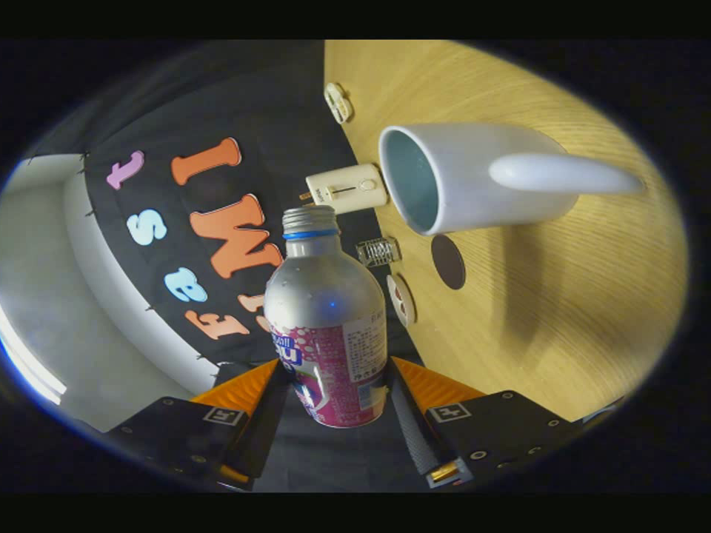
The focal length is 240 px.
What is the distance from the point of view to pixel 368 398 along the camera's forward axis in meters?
0.120

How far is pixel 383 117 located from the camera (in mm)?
320

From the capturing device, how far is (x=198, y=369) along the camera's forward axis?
1.454m

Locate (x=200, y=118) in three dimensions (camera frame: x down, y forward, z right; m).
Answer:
(-0.617, 0.564, -0.520)

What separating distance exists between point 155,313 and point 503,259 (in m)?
1.703

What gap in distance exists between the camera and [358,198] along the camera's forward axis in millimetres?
500

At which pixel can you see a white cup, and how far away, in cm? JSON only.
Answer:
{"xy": [469, 177], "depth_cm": 9.7}

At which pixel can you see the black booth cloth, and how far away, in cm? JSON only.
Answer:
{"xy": [159, 281], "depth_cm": 90.7}

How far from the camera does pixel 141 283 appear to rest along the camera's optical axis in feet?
2.919

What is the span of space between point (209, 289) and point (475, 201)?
116.1 cm

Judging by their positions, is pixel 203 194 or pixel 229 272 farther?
pixel 229 272

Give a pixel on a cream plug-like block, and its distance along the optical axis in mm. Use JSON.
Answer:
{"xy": [345, 189], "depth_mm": 482}

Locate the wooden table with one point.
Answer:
[537, 334]

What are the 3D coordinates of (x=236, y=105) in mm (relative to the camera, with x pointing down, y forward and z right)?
(-647, 574, -379)

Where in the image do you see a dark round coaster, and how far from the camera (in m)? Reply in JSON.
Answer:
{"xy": [448, 260], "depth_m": 0.366}

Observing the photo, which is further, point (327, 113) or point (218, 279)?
point (218, 279)

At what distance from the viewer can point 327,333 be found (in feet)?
0.338

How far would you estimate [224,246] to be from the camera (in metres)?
0.878

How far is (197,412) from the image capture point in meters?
0.059

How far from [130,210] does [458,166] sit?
3.852 ft

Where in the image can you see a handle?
(558,175)

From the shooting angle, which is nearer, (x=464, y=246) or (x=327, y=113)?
(x=464, y=246)

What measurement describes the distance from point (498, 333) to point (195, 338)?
150.5cm
